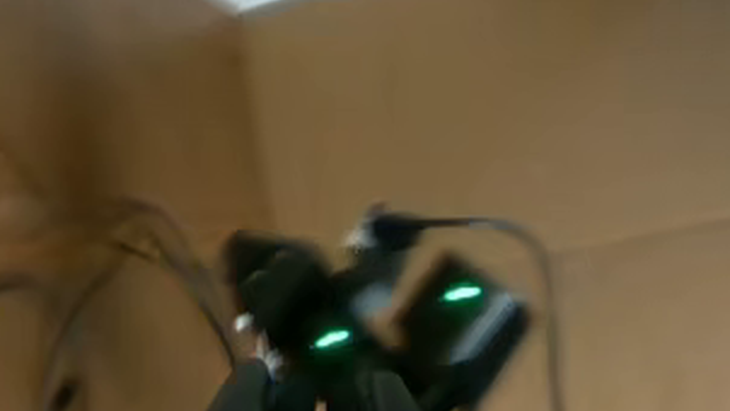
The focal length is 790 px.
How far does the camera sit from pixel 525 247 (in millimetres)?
986

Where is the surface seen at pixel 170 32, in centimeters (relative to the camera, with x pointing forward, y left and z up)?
(88.2, 22.5, 20.0)

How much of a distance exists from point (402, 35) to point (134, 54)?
1.239ft

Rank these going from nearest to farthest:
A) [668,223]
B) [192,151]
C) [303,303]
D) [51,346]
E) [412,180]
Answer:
1. [303,303]
2. [51,346]
3. [192,151]
4. [668,223]
5. [412,180]

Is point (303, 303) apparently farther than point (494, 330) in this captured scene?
Yes

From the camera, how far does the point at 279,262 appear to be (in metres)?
0.514

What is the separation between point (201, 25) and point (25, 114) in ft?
1.331

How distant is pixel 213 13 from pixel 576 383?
0.651 meters

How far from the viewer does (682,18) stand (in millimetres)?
933

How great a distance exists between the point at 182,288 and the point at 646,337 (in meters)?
0.539

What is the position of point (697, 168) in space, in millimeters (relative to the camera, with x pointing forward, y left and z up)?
(933, -384, 46)

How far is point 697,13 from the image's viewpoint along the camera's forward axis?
3.045 feet

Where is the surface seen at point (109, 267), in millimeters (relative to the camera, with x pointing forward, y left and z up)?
(677, 222, -52)

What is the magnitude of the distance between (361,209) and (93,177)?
0.431m

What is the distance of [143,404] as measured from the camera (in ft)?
2.255

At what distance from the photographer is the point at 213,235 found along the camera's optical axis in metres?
0.895

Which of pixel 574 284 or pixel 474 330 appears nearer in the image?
pixel 474 330

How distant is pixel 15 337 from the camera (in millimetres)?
548

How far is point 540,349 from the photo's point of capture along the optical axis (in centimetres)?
98.3

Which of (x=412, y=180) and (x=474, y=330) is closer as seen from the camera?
(x=474, y=330)

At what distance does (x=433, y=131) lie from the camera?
1015mm

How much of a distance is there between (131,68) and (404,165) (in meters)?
0.389

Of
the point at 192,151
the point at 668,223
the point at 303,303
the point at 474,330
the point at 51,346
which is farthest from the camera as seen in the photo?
the point at 668,223
